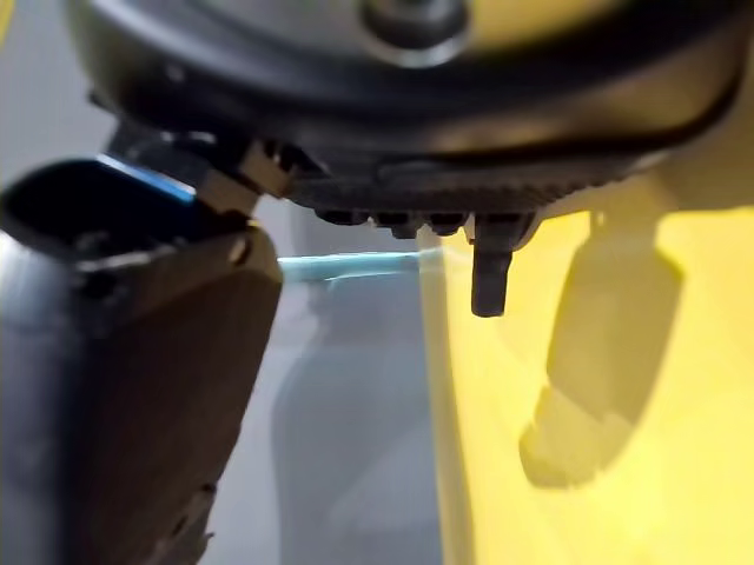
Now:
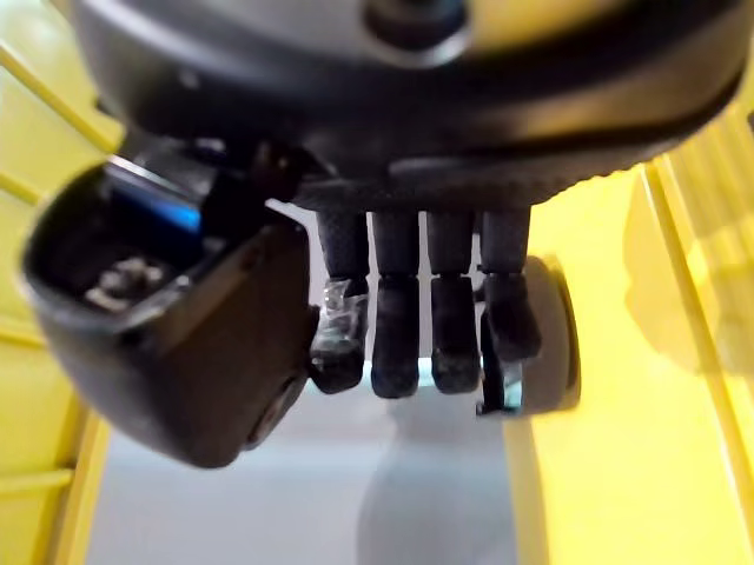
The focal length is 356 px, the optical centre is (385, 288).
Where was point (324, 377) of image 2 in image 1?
moved
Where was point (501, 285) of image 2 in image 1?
moved
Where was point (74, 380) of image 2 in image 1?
moved
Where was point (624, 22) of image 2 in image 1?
on the gripper
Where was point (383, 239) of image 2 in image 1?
moved
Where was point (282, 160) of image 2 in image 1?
on the gripper
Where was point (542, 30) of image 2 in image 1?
on the gripper
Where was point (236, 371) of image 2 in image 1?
on the gripper
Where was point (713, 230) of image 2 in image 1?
out of view
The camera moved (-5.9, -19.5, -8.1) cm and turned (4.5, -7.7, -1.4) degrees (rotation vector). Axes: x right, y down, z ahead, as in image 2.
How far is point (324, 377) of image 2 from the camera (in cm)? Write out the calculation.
Same point in image 1: it moved, so can't triangulate
Depth by eye ≈ 9.7 cm
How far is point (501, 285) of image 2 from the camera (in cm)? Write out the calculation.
Same point in image 1: it moved, so can't triangulate
Depth by eye ≈ 12.4 cm
